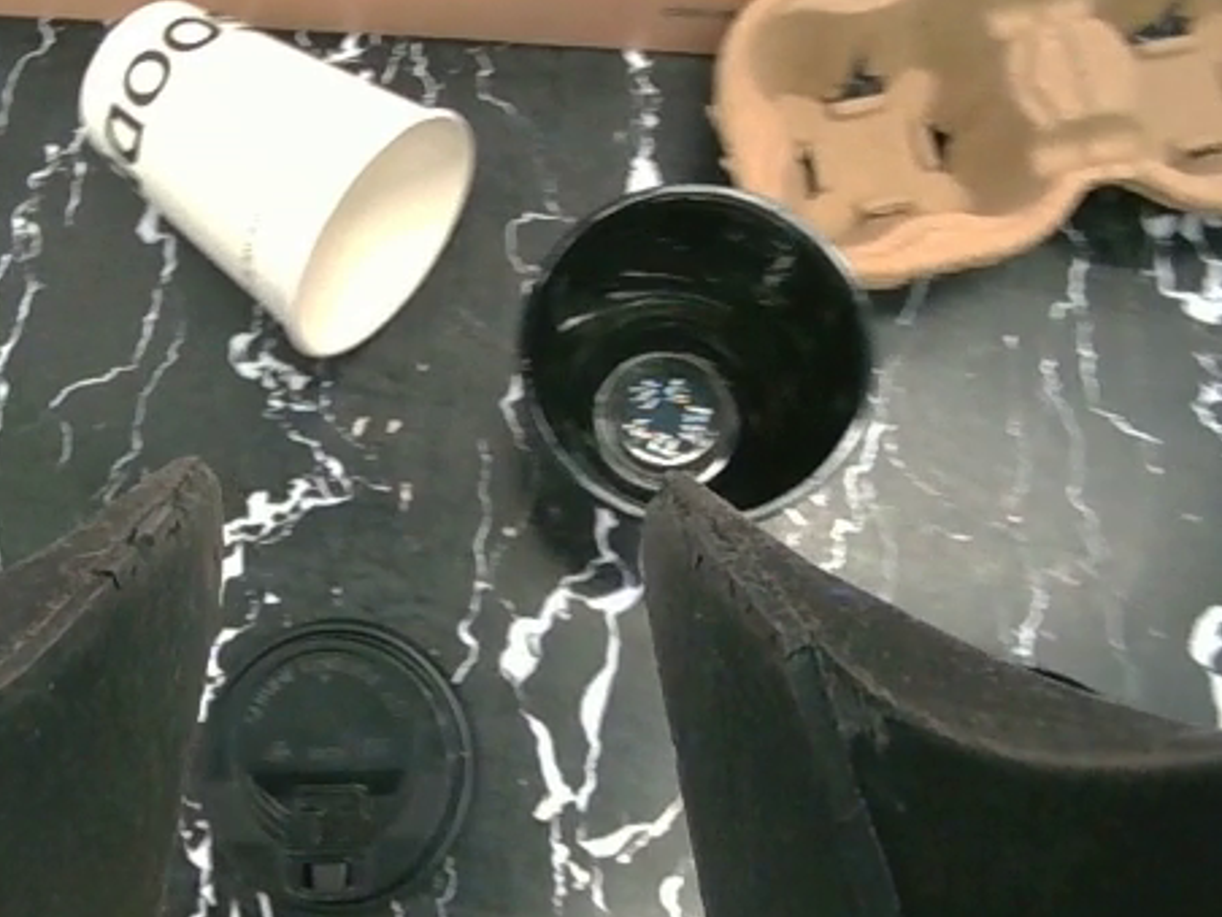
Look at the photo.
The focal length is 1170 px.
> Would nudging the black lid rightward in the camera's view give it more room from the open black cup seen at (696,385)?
No
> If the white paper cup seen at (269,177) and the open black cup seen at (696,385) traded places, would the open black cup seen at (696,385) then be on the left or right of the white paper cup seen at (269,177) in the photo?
Left
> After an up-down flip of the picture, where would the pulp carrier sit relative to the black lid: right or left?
Right
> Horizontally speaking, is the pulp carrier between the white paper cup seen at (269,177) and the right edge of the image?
Yes
